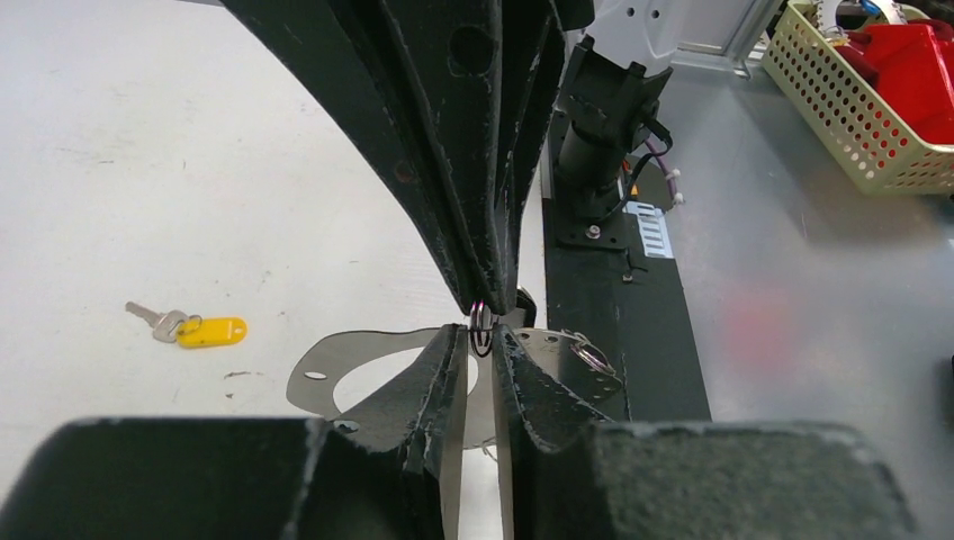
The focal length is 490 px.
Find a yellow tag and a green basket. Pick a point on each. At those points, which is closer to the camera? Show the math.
Yellow tag: pixel (204, 332), depth ≈ 36.4 cm
Green basket: pixel (892, 163), depth ≈ 53.2 cm
Depths: 36.4 < 53.2
Closer to the camera: yellow tag
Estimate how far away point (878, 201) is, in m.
0.567
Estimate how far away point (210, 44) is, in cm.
56.5
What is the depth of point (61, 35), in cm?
54.1
